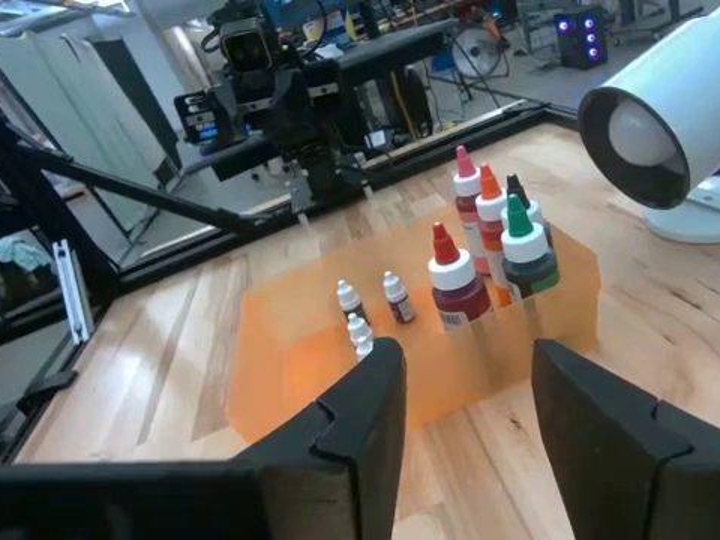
To point right at the orange translucent tray seen at (470, 360), I need to shift 0.019 meters to the right and 0.103 meters down.
Along where the gripper points, the separation between its tips and the orange translucent tray seen at (470, 360) is 0.171 meters.
To center the big white cylinder seen at (702, 75) on the tool axis, the gripper moves 0.178 meters to the right and 0.066 meters up.
The left/right gap between the gripper fingers and the white cap seen at (527, 248) measures 0.052 meters to the right.
The gripper's remaining advance to be level with the big white cylinder seen at (702, 75) is 0.257 meters.
The along-axis distance from the fingertips to the bottle seen at (462, 300) works out to 0.177 meters.
